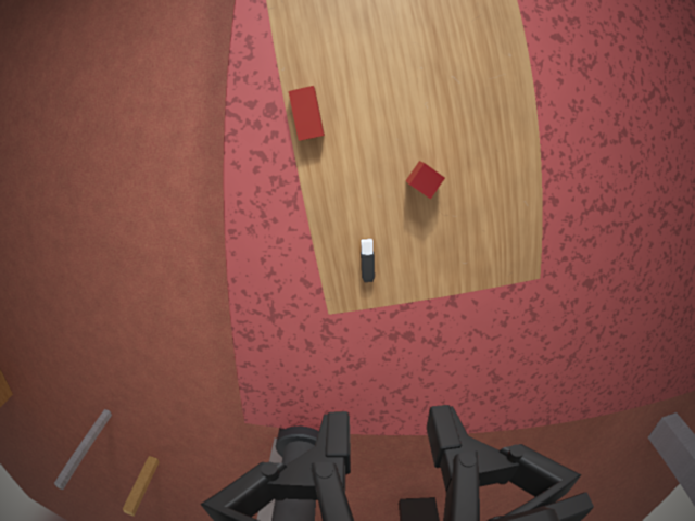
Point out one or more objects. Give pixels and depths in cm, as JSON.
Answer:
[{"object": "block", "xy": [425, 179], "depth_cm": 32.8}, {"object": "plug", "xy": [367, 261], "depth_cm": 37.5}]

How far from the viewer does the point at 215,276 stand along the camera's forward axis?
3.550ft

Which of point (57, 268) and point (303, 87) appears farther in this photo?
point (57, 268)

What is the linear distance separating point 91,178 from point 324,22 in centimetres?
111.6

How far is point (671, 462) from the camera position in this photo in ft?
4.00

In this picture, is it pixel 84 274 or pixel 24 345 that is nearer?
pixel 84 274

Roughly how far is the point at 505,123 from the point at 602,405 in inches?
22.67

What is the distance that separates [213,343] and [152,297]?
291 millimetres

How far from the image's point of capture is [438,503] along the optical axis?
5.286ft

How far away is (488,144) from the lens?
0.34m

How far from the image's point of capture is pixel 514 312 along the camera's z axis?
0.41 meters

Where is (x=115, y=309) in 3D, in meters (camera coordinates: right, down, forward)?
(-0.945, 0.201, 1.145)

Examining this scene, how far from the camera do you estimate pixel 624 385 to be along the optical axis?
1.572ft

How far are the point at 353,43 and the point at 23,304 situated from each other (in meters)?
1.94

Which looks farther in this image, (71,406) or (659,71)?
(71,406)

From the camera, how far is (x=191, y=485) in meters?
1.60

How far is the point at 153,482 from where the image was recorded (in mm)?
1640

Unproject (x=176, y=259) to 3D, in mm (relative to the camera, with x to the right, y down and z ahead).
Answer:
(-588, -2, 1062)
